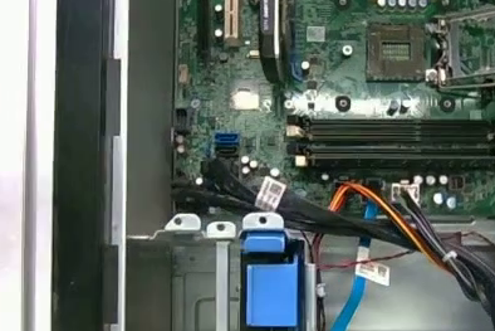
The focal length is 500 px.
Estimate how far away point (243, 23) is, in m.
0.357
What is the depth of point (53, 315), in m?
0.193
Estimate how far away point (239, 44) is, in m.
0.354
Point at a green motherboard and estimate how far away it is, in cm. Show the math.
Position in the image: (354, 108)
Edge pixels: (176, 72), (473, 72)
Size in pixels = 473 - 176 = 297 px
Real size: about 21.2 cm
Distance from the camera = focal length * real size / size in pixels = 500 * 21.2 / 297 = 35.7 cm
